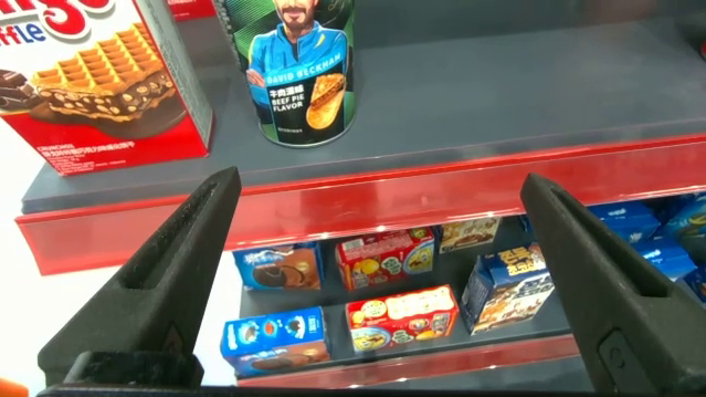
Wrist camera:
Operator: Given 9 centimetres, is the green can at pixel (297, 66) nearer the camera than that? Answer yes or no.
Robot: No.
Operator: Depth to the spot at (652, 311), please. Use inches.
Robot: 2.9 inches.
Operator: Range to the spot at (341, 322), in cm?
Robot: 56.2 centimetres.
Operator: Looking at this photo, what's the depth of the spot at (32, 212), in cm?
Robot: 21.5 centimetres.
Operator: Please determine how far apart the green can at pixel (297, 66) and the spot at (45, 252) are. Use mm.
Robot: 194 millimetres.
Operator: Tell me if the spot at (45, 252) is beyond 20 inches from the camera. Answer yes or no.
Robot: No.
